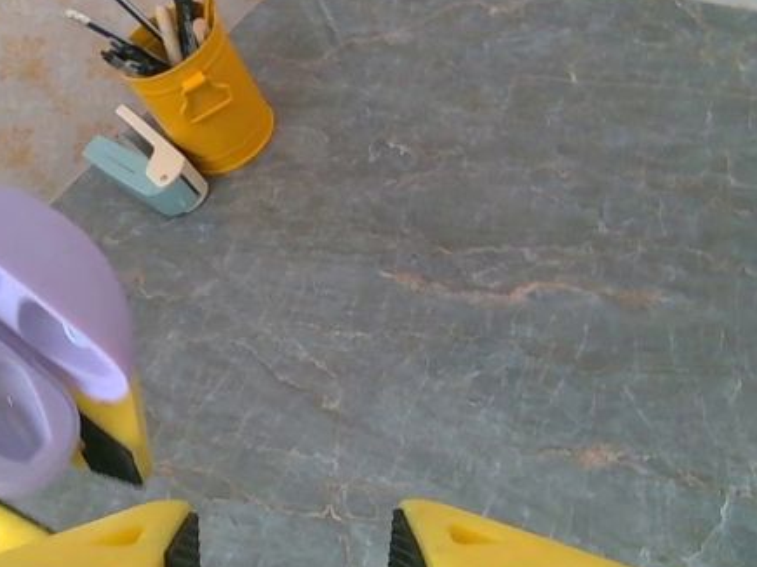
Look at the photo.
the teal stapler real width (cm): 5.4
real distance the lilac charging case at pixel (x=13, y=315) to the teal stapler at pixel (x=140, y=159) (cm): 51.9
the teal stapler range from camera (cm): 60.6
